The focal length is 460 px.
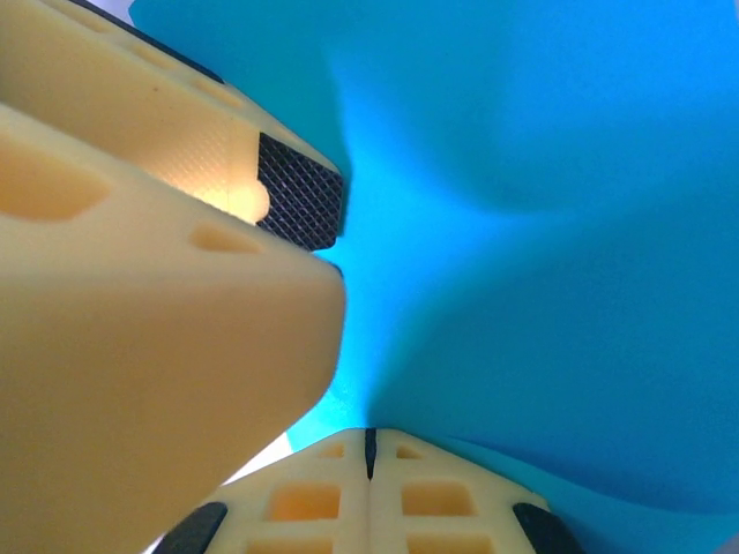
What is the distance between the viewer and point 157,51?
80 millimetres

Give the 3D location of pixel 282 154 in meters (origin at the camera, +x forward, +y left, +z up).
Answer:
(0.076, 0.015, 0.022)

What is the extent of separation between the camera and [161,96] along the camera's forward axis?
0.071 meters

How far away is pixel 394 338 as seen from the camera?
81mm

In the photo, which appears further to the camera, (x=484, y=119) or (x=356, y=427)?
(x=356, y=427)

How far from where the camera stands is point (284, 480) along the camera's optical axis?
0.231ft

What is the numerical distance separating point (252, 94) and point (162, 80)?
22 mm

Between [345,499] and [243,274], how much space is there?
0.047 m

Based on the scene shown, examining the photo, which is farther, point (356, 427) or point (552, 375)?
point (356, 427)

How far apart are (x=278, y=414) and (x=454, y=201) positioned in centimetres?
4.1

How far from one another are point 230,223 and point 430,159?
1.54 inches

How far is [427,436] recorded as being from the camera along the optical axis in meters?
0.083

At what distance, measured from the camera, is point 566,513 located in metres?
0.068

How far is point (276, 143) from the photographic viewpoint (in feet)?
0.247

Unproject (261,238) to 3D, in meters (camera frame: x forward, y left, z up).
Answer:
(0.037, 0.009, 0.004)

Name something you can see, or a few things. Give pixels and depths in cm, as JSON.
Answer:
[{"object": "paper", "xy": [554, 289], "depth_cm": 6.0}]

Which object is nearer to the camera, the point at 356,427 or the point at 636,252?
the point at 636,252

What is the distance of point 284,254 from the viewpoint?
0.037 meters
